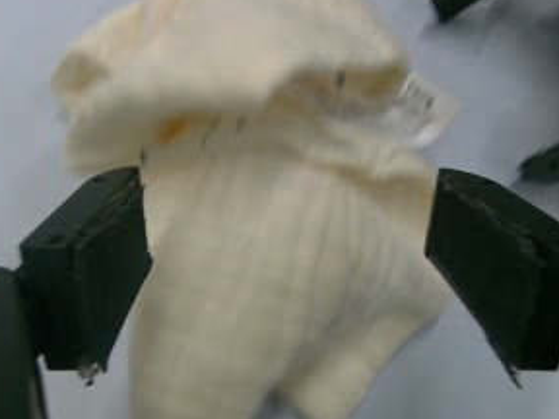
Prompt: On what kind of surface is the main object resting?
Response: A plain, pale grey surface

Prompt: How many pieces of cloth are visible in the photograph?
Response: There is one piece of cloth visible.

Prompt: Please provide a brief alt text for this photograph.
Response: A crumpled cream-coloured cloth lies between the dark jaws of a gripper.

Prompt: distance the spot at pixel (x=101, y=206) and the white label near (x=420, y=103)
I need it in mm.
Response: 157

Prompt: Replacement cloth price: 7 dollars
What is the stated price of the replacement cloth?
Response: The stated price of the replacement cloth is 7 dollars.

Prompt: i need the depth for the spot at pixel (x=389, y=2)
I need it in mm.
Response: 221

Prompt: So how far away from us is the white label near (x=420, y=103) in this picture, in mm?
Response: 193

